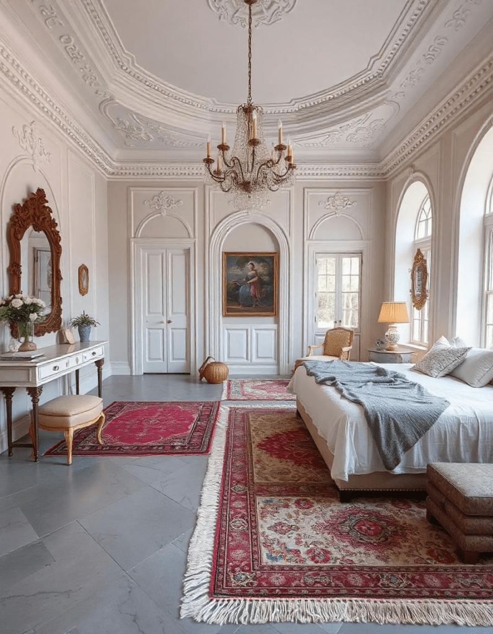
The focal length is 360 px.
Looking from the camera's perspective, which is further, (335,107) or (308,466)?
(335,107)

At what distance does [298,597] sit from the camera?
1.73 metres

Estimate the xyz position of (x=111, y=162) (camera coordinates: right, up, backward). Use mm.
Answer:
(-2425, 2769, -6488)

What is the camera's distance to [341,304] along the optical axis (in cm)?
702

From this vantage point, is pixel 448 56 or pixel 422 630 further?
pixel 448 56

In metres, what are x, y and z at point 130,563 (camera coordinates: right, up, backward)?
(-0.62, -1.33, -1.95)

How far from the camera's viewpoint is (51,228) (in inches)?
180

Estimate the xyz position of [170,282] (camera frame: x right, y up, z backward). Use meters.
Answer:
(-1.46, 0.66, -6.98)

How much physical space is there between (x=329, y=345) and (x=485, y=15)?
4.56m

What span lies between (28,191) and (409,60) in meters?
4.54

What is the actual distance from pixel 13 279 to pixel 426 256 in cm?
568

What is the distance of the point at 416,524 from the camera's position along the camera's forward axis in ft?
7.62

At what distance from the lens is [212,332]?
6953 mm

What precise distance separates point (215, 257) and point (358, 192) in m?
2.98

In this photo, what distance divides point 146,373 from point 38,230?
3535 mm

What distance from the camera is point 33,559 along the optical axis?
1984mm

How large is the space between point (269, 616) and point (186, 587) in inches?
17.0

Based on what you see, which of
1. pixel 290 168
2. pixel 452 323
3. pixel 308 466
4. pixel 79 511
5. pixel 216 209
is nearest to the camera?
pixel 79 511

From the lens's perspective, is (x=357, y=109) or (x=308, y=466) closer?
(x=308, y=466)

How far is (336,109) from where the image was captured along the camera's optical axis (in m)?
5.36

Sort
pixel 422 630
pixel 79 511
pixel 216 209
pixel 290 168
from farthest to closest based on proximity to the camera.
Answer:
pixel 216 209 → pixel 290 168 → pixel 79 511 → pixel 422 630

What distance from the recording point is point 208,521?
2.33 metres

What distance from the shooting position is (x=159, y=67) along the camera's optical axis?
4.47m
